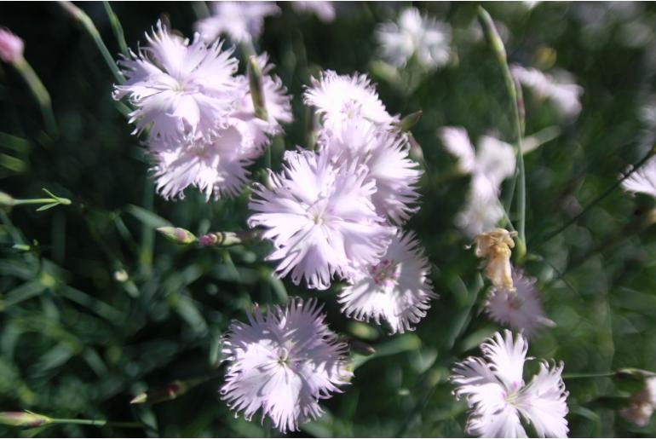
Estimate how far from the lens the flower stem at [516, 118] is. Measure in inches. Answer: The flower stem at [516, 118] sits about 9.0 inches away.
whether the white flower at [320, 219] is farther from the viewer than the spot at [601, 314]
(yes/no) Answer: no
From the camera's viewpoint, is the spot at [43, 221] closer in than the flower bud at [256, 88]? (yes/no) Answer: no
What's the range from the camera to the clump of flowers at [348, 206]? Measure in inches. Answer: I'd estimate 8.0 inches.
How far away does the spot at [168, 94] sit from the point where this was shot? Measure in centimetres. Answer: It's 21.3 centimetres away.
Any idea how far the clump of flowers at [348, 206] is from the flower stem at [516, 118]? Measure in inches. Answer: Approximately 2.5 inches.
